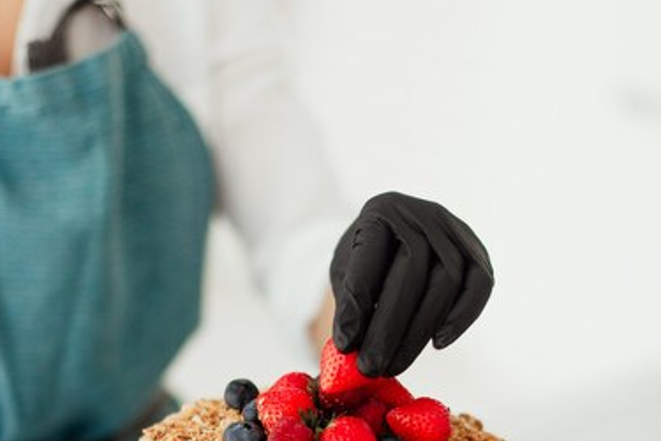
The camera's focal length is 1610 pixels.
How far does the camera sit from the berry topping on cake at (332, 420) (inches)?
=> 31.2 in or so.
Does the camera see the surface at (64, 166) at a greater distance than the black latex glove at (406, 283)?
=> yes
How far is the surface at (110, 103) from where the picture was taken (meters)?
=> The surface at (110, 103) sits about 0.983 m away.
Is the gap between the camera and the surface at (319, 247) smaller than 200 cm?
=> yes
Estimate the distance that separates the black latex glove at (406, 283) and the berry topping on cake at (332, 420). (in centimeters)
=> Around 7.8 cm.
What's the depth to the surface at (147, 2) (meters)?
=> 1.071 m or so.
